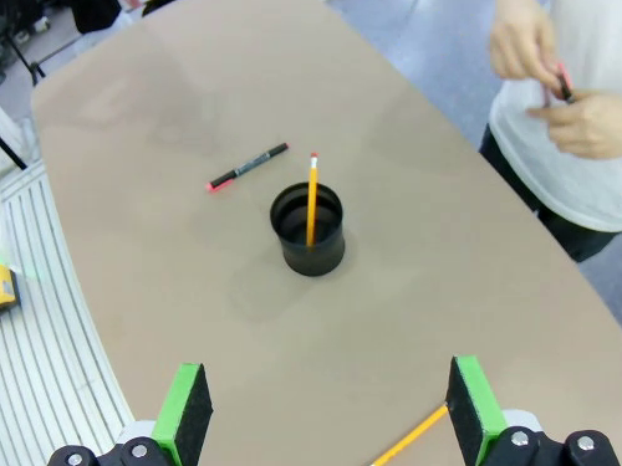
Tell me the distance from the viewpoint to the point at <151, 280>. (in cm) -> about 59.6 cm
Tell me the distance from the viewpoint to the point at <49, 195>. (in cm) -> about 84.7 cm
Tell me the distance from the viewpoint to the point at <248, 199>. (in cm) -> about 63.4 cm
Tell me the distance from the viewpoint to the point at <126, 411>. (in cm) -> about 64.6 cm
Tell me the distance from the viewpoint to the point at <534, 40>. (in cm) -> about 43.2 cm
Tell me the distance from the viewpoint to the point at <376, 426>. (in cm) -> about 49.1 cm
